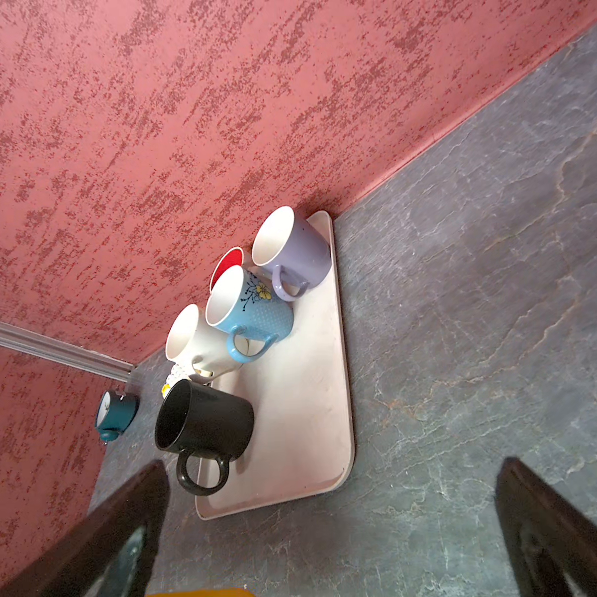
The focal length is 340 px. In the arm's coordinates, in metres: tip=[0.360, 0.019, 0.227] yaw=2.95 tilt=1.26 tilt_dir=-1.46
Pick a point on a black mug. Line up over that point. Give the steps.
Black mug: at (205, 419)
Going straight down, the gripper lands at: (540, 533)
Error right in the image: about -0.307 m
Error up in the image: about 0.119 m
Image right, in the arm's axes = (cos(yaw), sin(yaw)) = (cos(2.95), sin(2.95)) = (-0.982, 0.190)
Image up, in the arm's axes = (-sin(yaw), cos(yaw)) = (-0.190, -0.982)
Move = error right * image right + error up * image up = -0.307 * (-0.982, 0.190) + 0.119 * (-0.190, -0.982) = (0.279, -0.175) m
New position = tip + move = (0.360, 0.019) + (0.279, -0.175) = (0.639, -0.156) m
Length of the move = sqrt(0.279^2 + (-0.175)^2) = 0.329 m
Lined up before the move (within 0.02 m)? 0.329 >= 0.02, so no
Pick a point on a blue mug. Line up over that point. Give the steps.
Blue mug: at (245, 309)
Going straight down, the gripper lands at: (540, 533)
Error right in the image: about -0.232 m
Error up in the image: about 0.225 m
Image right, in the arm's axes = (cos(yaw), sin(yaw)) = (cos(2.95), sin(2.95)) = (-0.982, 0.190)
Image up, in the arm's axes = (-sin(yaw), cos(yaw)) = (-0.190, -0.982)
Move = error right * image right + error up * image up = -0.232 * (-0.982, 0.190) + 0.225 * (-0.190, -0.982) = (0.185, -0.265) m
New position = tip + move = (0.360, 0.019) + (0.185, -0.265) = (0.545, -0.246) m
Length of the move = sqrt(0.185^2 + (-0.265)^2) = 0.323 m
Lined up before the move (within 0.02 m)? 0.323 >= 0.02, so no
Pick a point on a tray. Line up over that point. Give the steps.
Tray: at (294, 463)
Going straight down, the gripper lands at: (540, 533)
Error right in the image: about -0.229 m
Error up in the image: about 0.075 m
Image right, in the arm's axes = (cos(yaw), sin(yaw)) = (cos(2.95), sin(2.95)) = (-0.982, 0.190)
Image up, in the arm's axes = (-sin(yaw), cos(yaw)) = (-0.190, -0.982)
Move = error right * image right + error up * image up = -0.229 * (-0.982, 0.190) + 0.075 * (-0.190, -0.982) = (0.211, -0.117) m
New position = tip + move = (0.360, 0.019) + (0.211, -0.117) = (0.571, -0.098) m
Length of the move = sqrt(0.211^2 + (-0.117)^2) = 0.241 m
Lined up before the move (within 0.02 m)? 0.241 >= 0.02, so no
